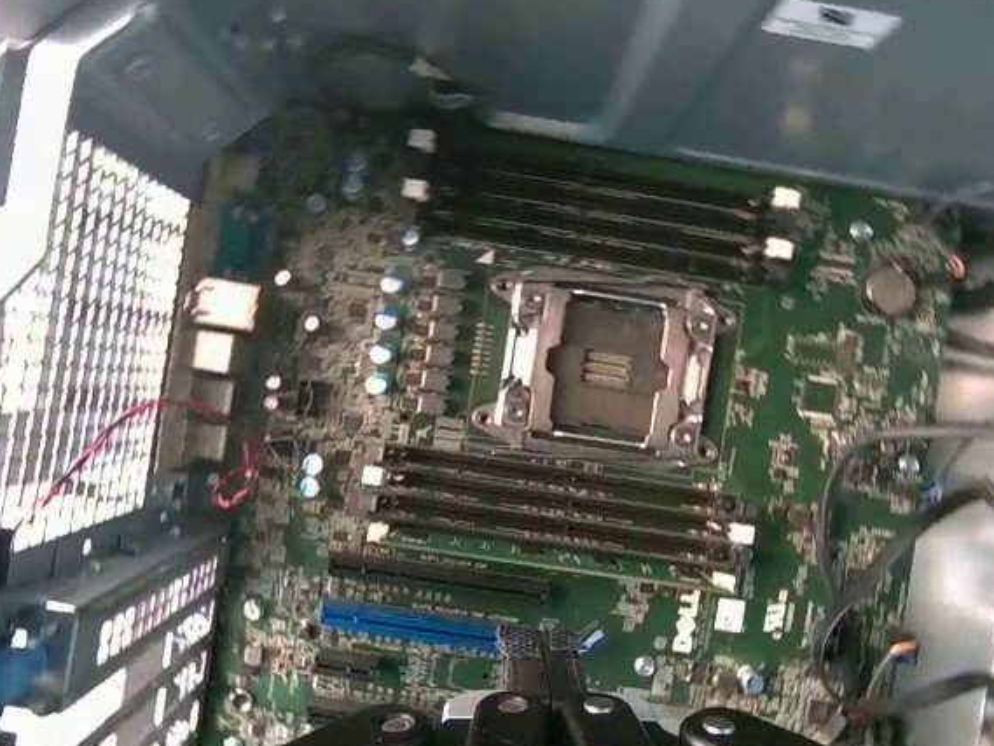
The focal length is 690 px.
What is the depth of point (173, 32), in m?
0.174
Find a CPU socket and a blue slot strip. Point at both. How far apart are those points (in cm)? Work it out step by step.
CPU socket: at (608, 353), depth ~ 28.9 cm
Blue slot strip: at (376, 621), depth ~ 27.9 cm
Offset in the image plane ~ 14.5 cm
Depth offset = 28.9 - 27.9 = 1.0 cm
Total distance = sqrt(offset in the image plane**2 + depth offset**2) = sqrt(14.5**2 + 1.0**2) = 14.5 cm
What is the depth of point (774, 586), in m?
0.292
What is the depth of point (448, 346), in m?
0.284
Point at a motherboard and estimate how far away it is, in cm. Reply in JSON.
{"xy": [558, 381], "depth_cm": 28.7}
